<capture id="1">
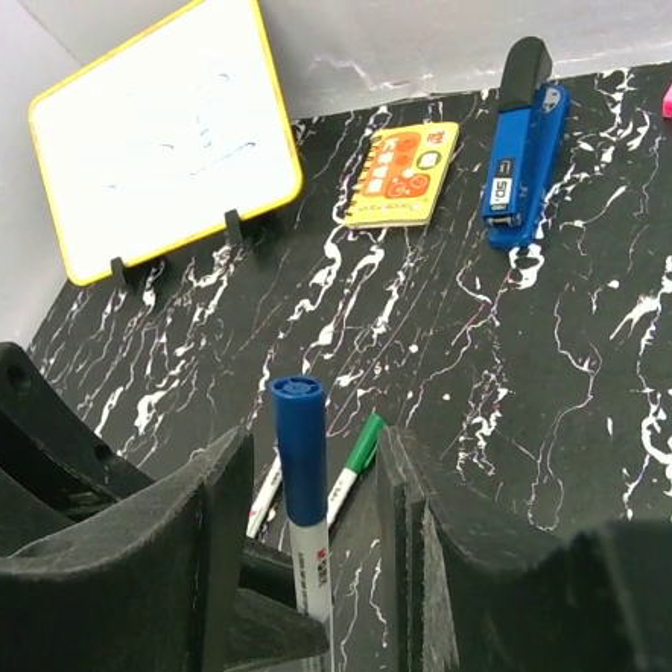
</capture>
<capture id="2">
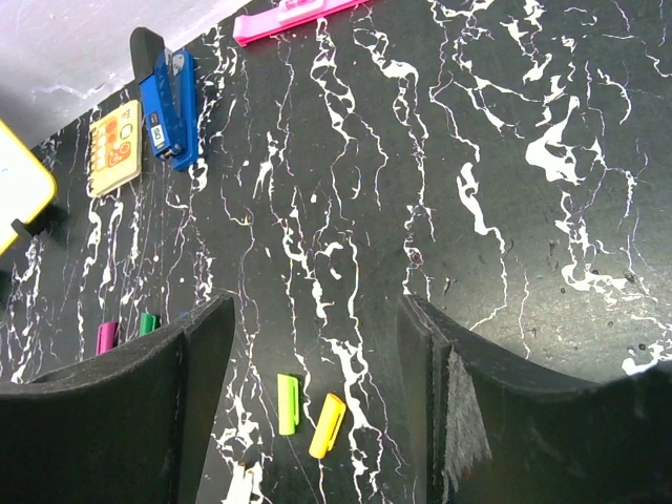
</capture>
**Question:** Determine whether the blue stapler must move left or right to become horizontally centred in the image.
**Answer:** Right

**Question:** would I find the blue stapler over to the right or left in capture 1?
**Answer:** Right

